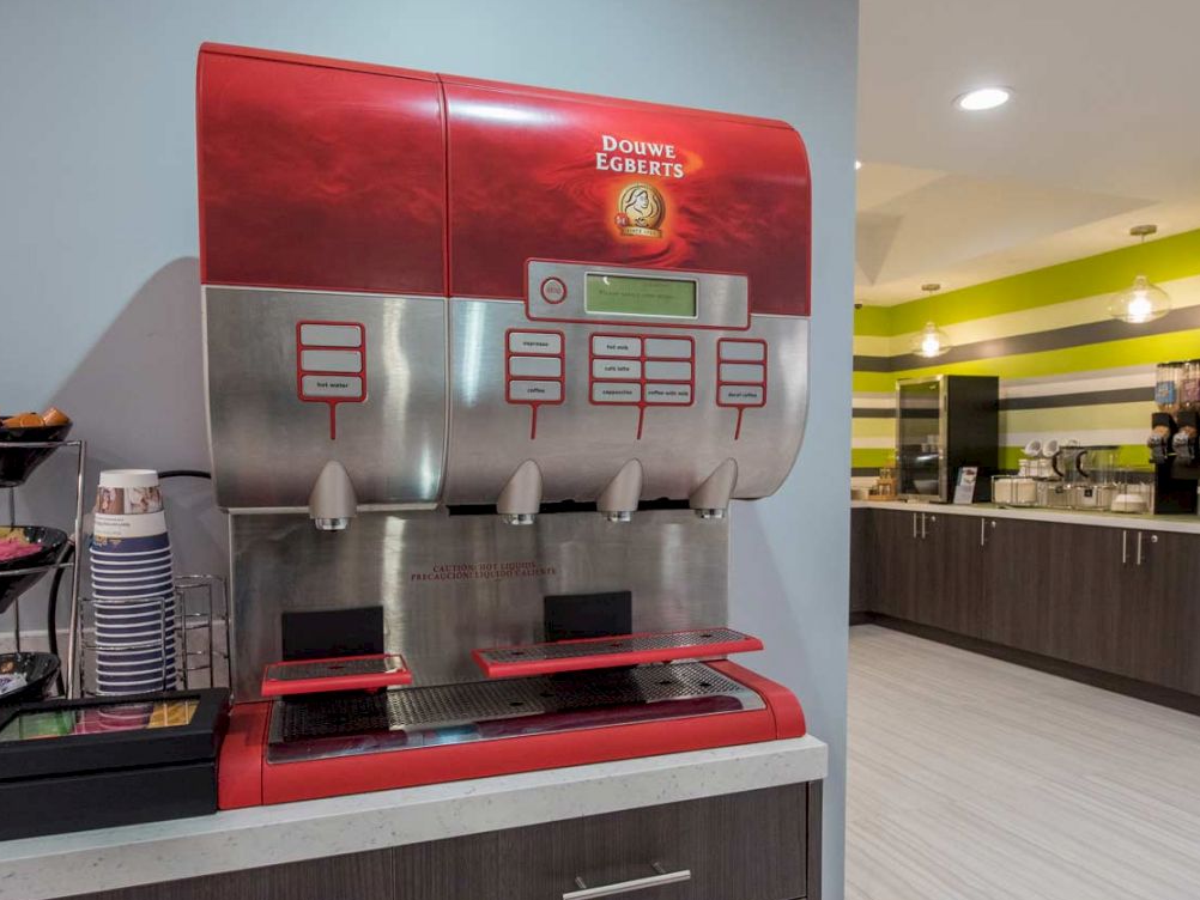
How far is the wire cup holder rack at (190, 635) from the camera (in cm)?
133.9
